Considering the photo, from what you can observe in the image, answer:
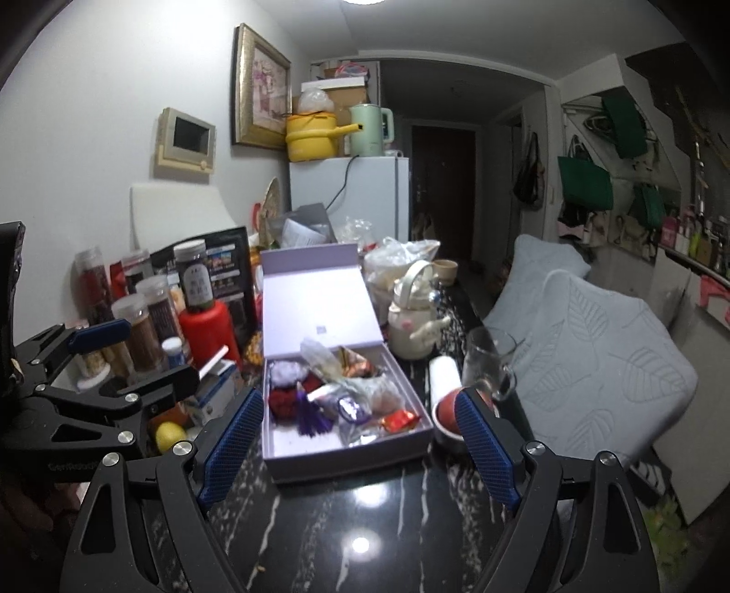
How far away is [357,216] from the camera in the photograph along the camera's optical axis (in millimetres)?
1143

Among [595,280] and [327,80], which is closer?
[327,80]

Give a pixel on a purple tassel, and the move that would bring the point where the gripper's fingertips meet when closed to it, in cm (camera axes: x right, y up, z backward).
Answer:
[313,418], offset (-7.0, -12.4, -26.9)

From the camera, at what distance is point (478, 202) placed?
3463mm

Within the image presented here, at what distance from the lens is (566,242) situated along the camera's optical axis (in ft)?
5.08

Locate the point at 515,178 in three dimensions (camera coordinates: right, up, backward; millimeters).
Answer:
(1705, 1456, -2480)

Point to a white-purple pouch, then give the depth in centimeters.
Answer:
(285, 372), 42.6 centimeters

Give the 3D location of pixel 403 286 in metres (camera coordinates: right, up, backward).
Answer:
(0.079, 0.044, -0.494)

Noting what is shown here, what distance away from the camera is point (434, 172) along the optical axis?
344.9cm

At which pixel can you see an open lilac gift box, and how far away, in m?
[347,459], 0.319 m

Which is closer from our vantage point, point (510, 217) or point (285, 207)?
point (285, 207)

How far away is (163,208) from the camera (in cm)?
51.0

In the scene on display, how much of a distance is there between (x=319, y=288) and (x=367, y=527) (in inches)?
18.37

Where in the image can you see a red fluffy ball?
(283, 402)

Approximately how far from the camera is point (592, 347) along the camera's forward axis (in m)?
0.40

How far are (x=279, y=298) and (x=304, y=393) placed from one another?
9.30 inches

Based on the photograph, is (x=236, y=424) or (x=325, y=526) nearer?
(x=236, y=424)

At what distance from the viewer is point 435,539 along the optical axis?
235 millimetres

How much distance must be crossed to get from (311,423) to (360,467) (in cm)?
10.3

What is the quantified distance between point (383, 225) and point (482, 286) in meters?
2.28

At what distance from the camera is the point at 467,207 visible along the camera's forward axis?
3553mm
